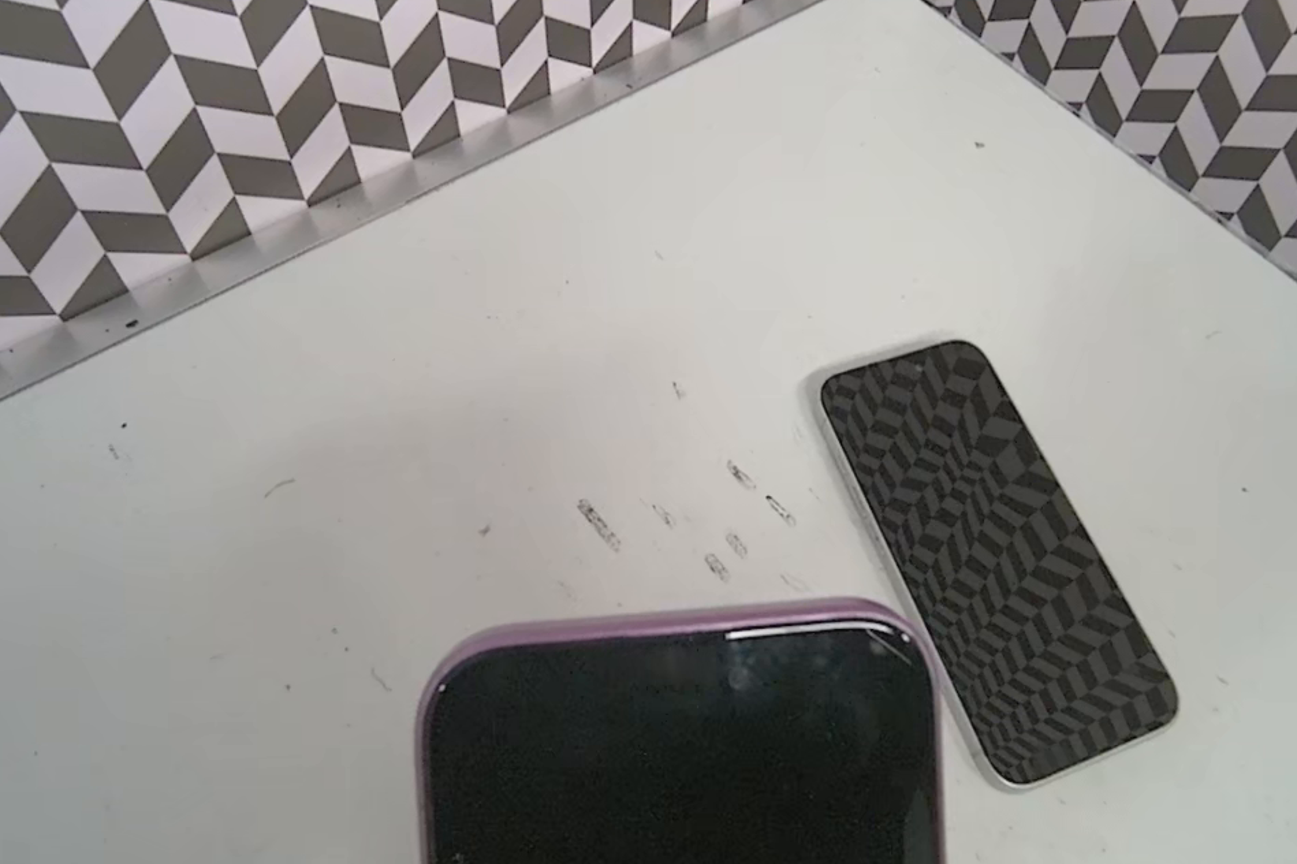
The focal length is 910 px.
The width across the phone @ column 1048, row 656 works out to 7 centimeters.
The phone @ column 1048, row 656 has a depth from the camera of 30 centimeters.
